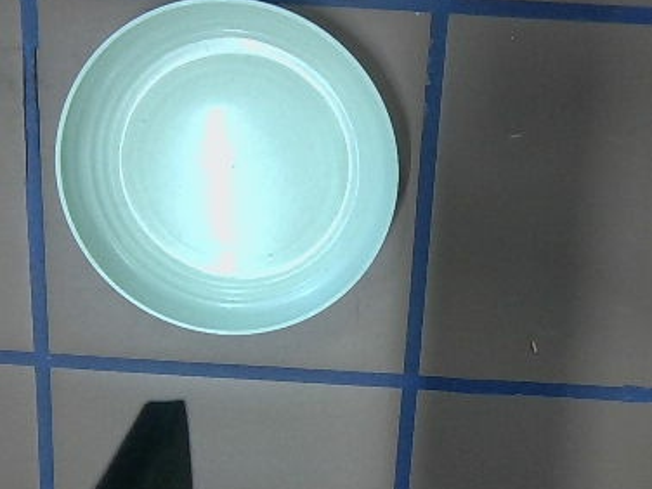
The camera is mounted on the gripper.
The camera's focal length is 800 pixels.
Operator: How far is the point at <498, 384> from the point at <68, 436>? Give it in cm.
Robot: 28.4 cm
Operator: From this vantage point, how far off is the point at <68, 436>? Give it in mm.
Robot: 541 mm
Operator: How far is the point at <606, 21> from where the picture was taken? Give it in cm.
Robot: 46.1 cm
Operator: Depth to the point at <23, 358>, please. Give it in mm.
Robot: 533 mm
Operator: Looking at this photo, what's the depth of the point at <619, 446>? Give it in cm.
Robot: 51.5 cm
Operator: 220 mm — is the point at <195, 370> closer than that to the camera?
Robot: no
